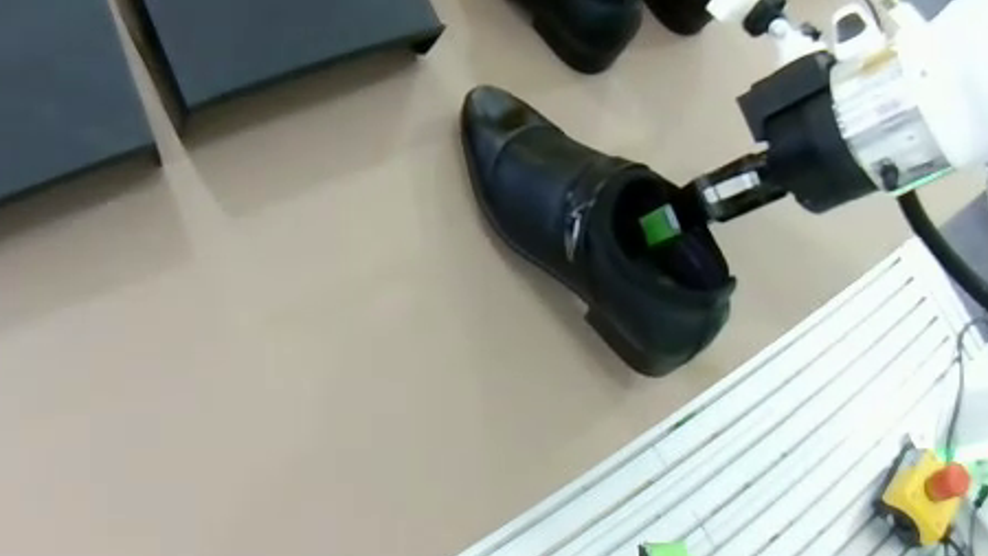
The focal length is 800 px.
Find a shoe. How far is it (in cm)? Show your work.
Pixel: (560, 201)
Edge pixels: (540, 267), (642, 165)
Apparent size = sqrt((642 - 540)^2 + (267 - 165)^2) = 144 px
True size ≈ 10.4 cm
Distance = focal length * true size / apparent size = 800 * 10.4 / 144 = 57.8 cm
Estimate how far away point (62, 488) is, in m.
0.488
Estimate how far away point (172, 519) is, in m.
0.498
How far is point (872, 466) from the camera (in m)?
0.778
